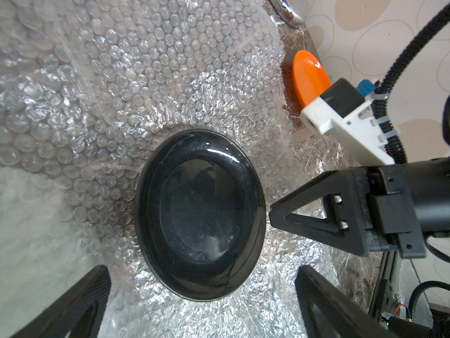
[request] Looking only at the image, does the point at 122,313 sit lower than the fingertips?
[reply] yes
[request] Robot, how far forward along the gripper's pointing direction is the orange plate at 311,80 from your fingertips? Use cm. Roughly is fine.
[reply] 36
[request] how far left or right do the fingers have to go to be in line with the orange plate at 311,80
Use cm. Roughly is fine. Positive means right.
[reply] 23
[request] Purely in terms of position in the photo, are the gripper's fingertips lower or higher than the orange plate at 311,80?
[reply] lower
